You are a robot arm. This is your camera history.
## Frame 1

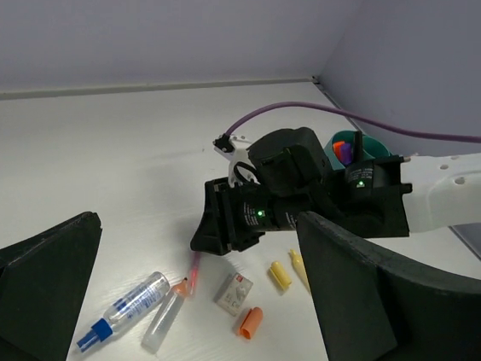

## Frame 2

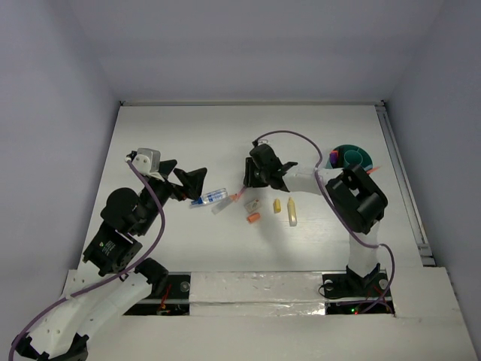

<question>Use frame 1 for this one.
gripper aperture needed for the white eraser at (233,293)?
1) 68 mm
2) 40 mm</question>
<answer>2) 40 mm</answer>
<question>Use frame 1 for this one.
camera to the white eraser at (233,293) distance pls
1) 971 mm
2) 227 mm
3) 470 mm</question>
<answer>3) 470 mm</answer>
